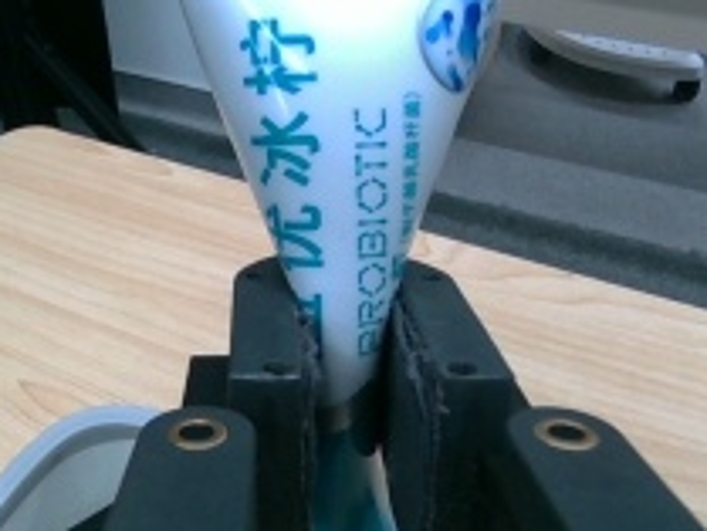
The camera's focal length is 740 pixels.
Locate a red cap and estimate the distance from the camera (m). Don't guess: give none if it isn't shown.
none

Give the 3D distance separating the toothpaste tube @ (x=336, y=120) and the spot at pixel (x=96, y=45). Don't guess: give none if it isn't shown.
roughly 1.405 meters

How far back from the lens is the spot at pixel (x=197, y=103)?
roughly 1.580 meters

